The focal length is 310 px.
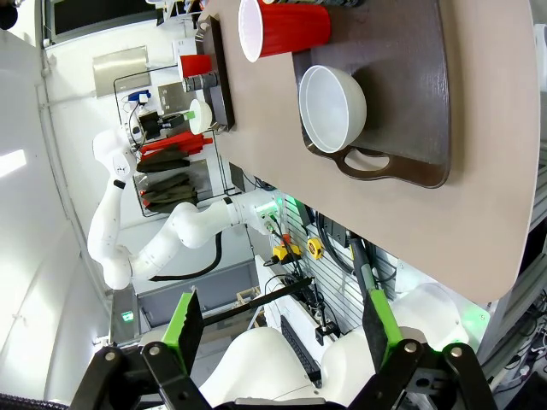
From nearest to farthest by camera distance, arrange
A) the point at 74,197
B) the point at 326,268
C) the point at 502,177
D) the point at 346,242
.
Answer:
the point at 502,177, the point at 346,242, the point at 326,268, the point at 74,197

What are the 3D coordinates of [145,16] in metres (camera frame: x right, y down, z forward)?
(-1.559, -2.309, 2.920)

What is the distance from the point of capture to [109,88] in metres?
3.130

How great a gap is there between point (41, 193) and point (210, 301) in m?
3.437

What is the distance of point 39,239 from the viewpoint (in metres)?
2.571

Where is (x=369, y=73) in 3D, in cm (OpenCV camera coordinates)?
(11.2, -17.0, 34.2)

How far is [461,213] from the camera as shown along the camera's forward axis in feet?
0.928

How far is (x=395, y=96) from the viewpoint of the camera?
1.042ft

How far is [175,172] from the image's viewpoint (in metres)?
4.165

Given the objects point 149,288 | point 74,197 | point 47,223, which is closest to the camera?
point 47,223

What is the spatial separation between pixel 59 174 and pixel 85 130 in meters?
0.645

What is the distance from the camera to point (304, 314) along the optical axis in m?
1.071

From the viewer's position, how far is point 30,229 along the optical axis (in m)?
2.399

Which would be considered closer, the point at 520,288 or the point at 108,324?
the point at 520,288

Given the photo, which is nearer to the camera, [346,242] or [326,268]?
[346,242]

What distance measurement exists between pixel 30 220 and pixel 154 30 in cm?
256.9

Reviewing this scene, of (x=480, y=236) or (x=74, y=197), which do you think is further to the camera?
(x=74, y=197)

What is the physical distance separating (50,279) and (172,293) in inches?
101.76

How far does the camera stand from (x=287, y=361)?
44.2cm

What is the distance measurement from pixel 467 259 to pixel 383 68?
233 millimetres

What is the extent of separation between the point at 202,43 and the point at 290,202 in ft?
2.243

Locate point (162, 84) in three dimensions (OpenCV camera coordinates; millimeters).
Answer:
(-1407, -1557, 3409)

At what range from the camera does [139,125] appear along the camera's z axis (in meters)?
0.865
